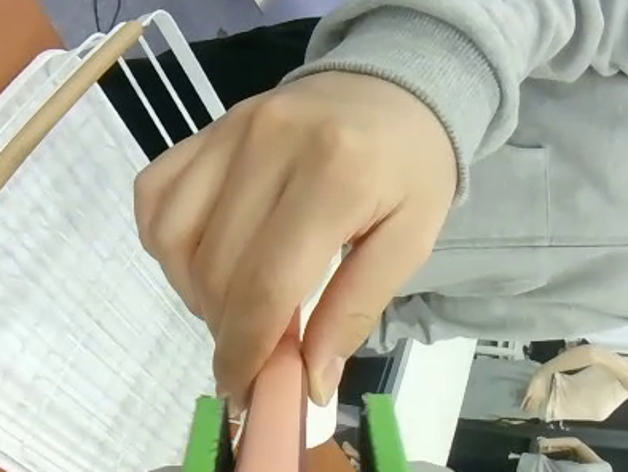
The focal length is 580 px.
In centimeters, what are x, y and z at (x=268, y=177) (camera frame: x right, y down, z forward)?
(-1.4, -1.8, 18.0)

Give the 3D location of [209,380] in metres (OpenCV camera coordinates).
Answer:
(-0.126, 0.173, 0.674)

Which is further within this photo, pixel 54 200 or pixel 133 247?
pixel 133 247

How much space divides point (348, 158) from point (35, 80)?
376mm

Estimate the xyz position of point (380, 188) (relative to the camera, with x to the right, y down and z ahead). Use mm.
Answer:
(21, -15, 181)

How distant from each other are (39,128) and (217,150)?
0.169 meters

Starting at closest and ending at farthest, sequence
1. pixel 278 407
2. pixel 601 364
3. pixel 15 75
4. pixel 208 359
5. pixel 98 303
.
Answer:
pixel 278 407
pixel 15 75
pixel 98 303
pixel 208 359
pixel 601 364

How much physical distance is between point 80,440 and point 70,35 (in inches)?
48.69

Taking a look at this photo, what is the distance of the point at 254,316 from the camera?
171mm

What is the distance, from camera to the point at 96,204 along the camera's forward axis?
514mm

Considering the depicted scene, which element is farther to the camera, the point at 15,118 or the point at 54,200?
the point at 54,200

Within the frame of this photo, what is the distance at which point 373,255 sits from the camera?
0.628 feet

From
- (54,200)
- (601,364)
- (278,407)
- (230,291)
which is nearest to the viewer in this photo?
(278,407)

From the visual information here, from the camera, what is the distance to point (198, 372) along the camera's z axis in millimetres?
653

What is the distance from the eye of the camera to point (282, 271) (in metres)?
0.171

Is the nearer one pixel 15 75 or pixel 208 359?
pixel 15 75

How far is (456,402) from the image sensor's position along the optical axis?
157.1 centimetres

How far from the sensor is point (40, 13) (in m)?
0.442

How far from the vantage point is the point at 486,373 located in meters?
1.960

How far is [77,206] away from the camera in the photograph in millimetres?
493

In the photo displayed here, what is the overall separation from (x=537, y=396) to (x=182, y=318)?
61.81 inches

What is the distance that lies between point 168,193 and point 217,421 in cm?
8.4

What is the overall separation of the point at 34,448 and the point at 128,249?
0.213 meters
